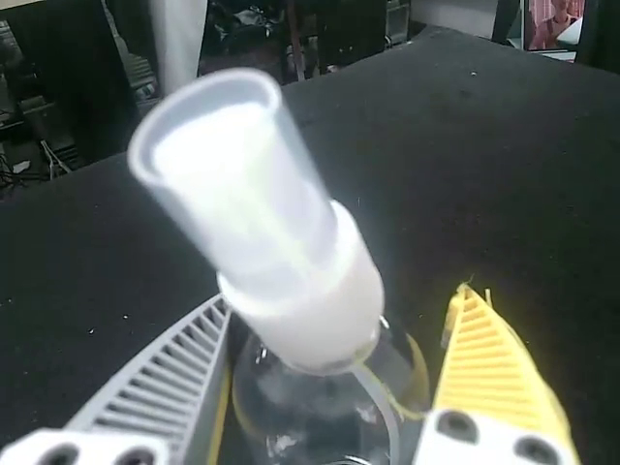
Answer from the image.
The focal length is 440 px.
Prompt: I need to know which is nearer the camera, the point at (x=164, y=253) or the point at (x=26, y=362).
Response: The point at (x=26, y=362).

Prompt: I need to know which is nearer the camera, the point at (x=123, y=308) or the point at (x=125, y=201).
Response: The point at (x=123, y=308).

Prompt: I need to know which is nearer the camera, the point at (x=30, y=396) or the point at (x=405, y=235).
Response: The point at (x=30, y=396).

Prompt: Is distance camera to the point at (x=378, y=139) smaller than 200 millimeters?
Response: No.

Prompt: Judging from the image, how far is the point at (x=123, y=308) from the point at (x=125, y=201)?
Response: 114 millimeters.

